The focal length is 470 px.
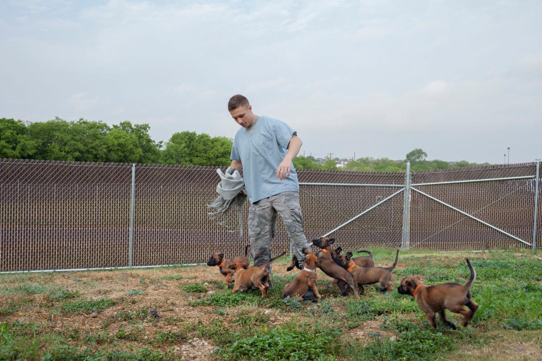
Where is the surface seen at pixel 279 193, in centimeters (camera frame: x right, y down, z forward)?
(11, 16, 583)

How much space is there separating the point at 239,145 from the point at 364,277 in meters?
2.36

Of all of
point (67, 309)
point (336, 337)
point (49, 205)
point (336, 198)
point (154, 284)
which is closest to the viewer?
point (336, 337)

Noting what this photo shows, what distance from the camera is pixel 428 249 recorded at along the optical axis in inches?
485

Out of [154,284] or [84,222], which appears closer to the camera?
[154,284]

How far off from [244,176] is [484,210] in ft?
27.2

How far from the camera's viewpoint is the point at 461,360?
11.9 ft

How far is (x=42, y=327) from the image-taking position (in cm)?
436

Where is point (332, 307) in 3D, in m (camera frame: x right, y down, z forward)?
(0.70, 1.44, 5.27)

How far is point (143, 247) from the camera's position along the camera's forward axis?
10203 millimetres

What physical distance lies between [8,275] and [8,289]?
2.55 m

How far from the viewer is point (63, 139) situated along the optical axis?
3488cm

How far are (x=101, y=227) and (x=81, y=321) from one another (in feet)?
18.8

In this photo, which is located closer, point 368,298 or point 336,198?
point 368,298

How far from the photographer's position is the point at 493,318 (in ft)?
14.9

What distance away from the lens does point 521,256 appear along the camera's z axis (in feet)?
31.8

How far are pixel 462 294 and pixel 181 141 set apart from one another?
135ft

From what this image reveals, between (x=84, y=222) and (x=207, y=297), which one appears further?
(x=84, y=222)

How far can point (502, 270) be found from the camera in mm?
7113

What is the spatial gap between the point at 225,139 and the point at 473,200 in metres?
37.1

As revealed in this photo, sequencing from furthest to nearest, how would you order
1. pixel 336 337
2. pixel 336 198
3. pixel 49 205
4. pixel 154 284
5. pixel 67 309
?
1. pixel 336 198
2. pixel 49 205
3. pixel 154 284
4. pixel 67 309
5. pixel 336 337

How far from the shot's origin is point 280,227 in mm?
12164

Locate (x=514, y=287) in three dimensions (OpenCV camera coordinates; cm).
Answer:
(304, 134, 582)
